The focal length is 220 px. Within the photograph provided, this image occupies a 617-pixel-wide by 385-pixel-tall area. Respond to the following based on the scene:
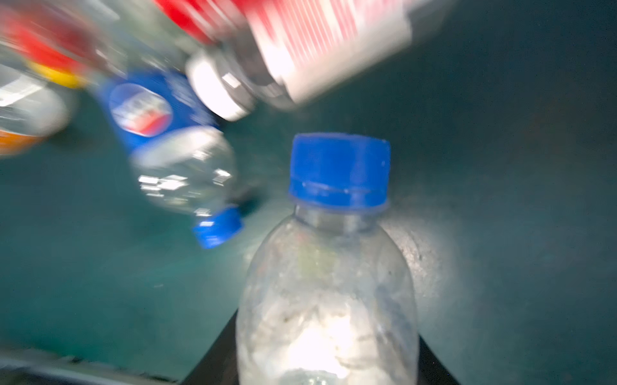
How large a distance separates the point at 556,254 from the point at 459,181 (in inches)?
2.99

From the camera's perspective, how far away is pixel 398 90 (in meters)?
0.155

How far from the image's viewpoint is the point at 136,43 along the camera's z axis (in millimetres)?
141

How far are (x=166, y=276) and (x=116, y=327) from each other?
93 mm

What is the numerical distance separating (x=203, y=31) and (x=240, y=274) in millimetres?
179

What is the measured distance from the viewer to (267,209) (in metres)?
0.184

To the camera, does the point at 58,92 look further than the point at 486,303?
Yes

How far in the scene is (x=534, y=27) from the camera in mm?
136

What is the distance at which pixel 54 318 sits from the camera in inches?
9.85

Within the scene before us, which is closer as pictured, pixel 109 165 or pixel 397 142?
pixel 397 142

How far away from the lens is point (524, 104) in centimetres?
14.1

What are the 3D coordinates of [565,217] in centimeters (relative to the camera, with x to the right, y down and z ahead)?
(16.8, 2.5, 14.1)

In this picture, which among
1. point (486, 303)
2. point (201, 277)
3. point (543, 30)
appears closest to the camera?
point (543, 30)

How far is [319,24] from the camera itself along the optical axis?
0.114 m

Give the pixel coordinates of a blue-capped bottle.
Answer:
(328, 283)

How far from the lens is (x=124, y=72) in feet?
0.448

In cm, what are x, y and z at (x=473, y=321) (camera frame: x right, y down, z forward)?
(12.0, 10.0, 15.8)

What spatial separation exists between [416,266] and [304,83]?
0.148 metres
